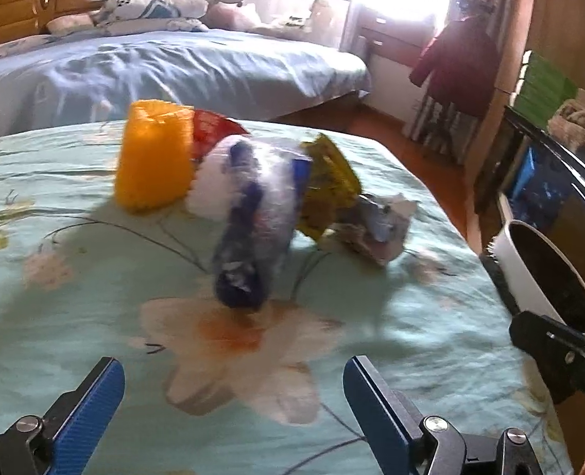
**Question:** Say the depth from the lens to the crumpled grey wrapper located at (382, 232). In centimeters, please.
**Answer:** 22.4 centimeters

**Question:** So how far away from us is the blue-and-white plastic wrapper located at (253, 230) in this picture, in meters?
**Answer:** 0.160 meters

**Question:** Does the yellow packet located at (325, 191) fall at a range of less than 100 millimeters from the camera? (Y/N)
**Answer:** N

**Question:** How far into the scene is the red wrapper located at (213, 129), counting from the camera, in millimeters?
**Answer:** 251 millimeters

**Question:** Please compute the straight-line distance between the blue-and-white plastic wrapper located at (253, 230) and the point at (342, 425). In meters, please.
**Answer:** 0.108 meters

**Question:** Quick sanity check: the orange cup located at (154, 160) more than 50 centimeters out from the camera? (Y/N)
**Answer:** N

